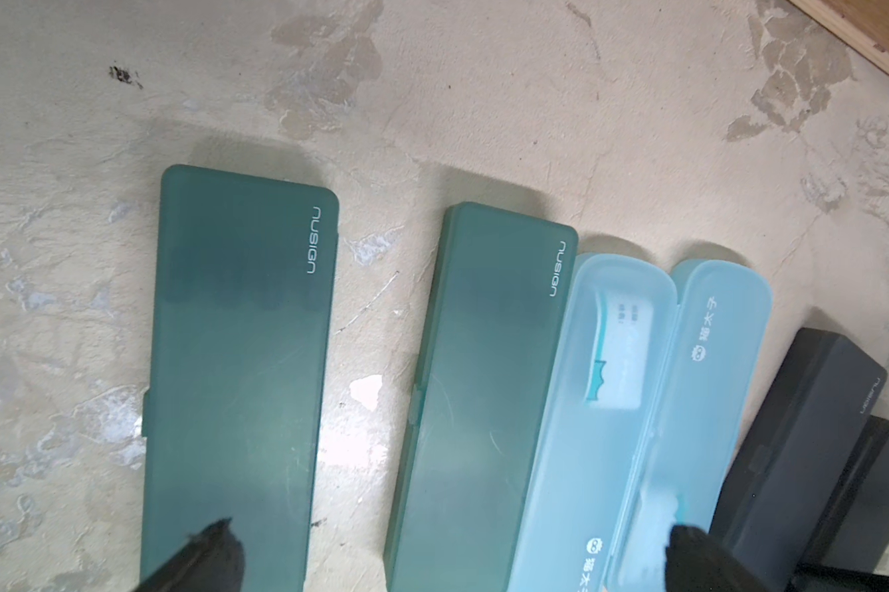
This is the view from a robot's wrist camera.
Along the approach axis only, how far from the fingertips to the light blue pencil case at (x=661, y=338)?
165 mm.
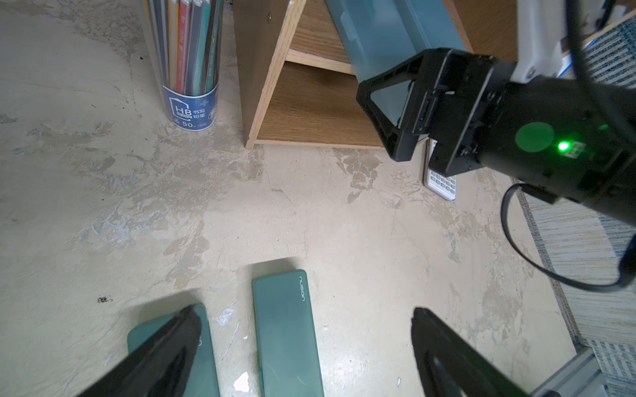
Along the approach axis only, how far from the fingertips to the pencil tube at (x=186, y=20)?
149 mm.
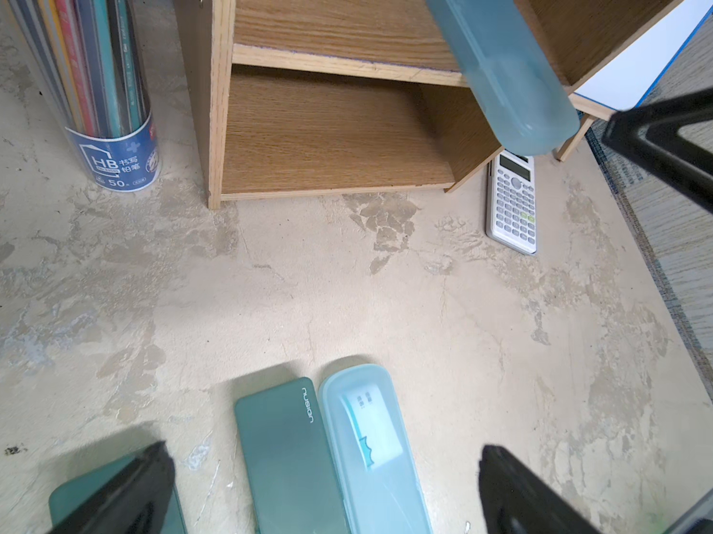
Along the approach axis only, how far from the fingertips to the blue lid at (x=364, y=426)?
141 mm.
